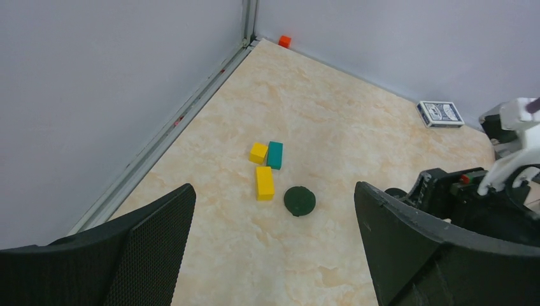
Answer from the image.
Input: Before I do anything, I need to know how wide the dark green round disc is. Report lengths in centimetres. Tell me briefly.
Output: About 5.2 cm across.
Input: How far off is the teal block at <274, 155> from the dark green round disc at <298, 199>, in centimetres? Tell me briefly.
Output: Approximately 8.8 cm.
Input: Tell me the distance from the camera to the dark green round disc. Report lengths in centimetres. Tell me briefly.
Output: 45.2 cm or so.
